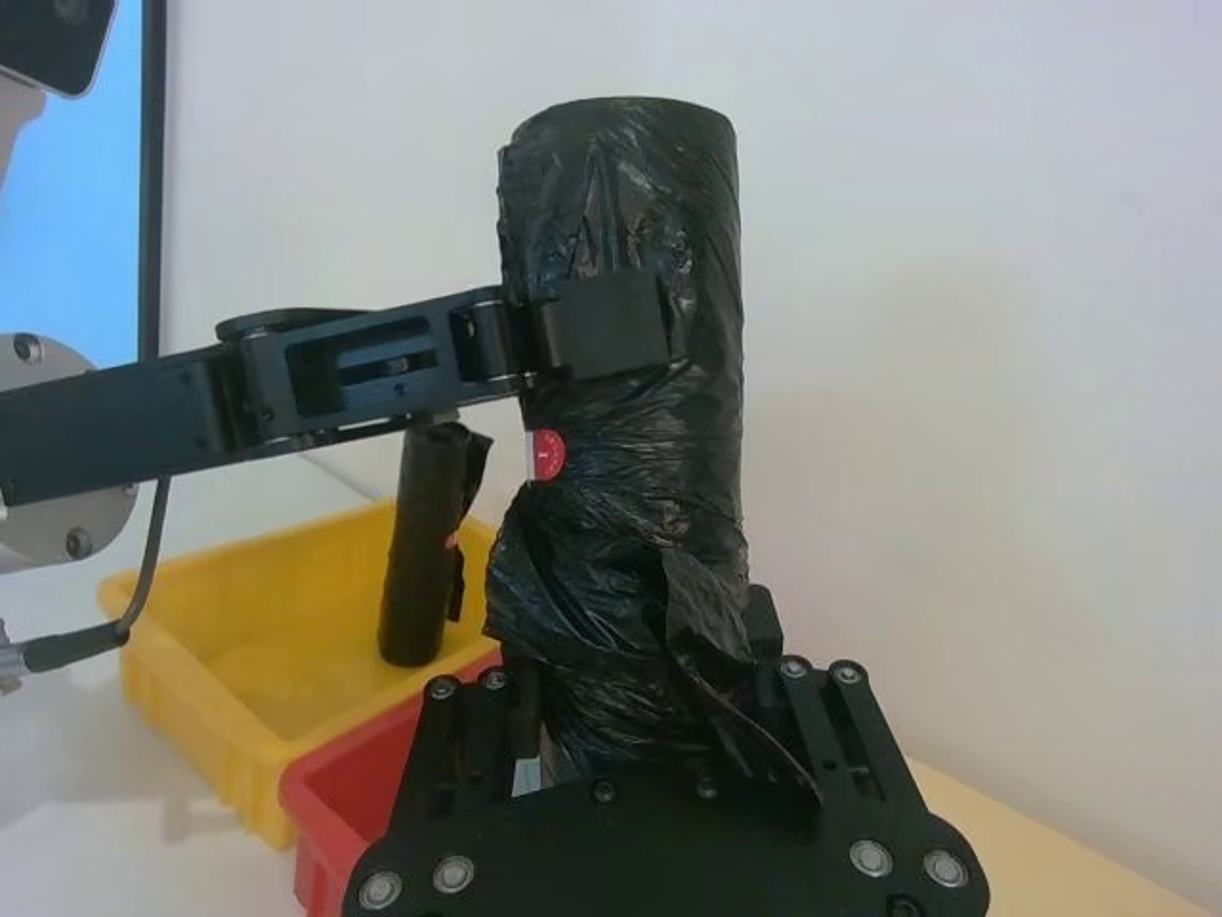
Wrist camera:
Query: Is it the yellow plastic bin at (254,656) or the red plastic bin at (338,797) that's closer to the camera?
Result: the red plastic bin
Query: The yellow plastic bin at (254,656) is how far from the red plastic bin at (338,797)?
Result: 164 millimeters
